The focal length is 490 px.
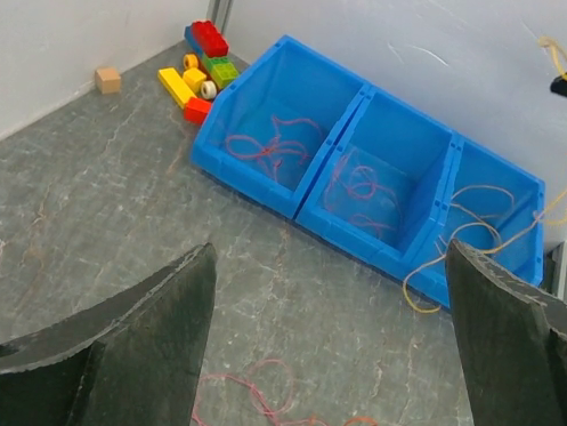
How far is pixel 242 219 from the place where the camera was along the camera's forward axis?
0.647 metres

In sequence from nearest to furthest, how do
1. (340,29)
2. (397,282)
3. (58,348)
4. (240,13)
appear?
(58,348), (397,282), (340,29), (240,13)

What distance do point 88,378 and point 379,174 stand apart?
726mm

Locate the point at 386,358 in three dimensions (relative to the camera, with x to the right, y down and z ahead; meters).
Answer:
(0.124, 0.173, 0.585)

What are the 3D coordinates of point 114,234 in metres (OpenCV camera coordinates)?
(-0.189, 0.024, 0.581)

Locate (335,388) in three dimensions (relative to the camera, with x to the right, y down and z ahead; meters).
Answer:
(0.059, 0.193, 0.545)

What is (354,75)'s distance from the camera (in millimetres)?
724

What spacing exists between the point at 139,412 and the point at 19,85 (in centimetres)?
59.9

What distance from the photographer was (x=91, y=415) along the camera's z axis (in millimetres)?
77

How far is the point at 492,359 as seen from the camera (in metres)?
0.104

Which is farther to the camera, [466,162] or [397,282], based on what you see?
[466,162]

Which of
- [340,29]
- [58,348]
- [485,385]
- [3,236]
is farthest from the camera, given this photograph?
[340,29]

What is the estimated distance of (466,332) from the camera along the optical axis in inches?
4.92

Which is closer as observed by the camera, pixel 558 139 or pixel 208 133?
pixel 208 133

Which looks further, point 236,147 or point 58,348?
point 236,147

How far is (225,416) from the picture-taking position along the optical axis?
49.6cm

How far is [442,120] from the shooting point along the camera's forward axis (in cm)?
79.3

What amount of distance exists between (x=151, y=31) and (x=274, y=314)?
0.467 m

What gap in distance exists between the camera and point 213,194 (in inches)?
25.90

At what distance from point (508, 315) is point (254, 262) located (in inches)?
20.73

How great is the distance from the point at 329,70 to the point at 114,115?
0.311m

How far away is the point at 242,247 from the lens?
62.1 centimetres

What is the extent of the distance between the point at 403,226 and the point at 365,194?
78mm
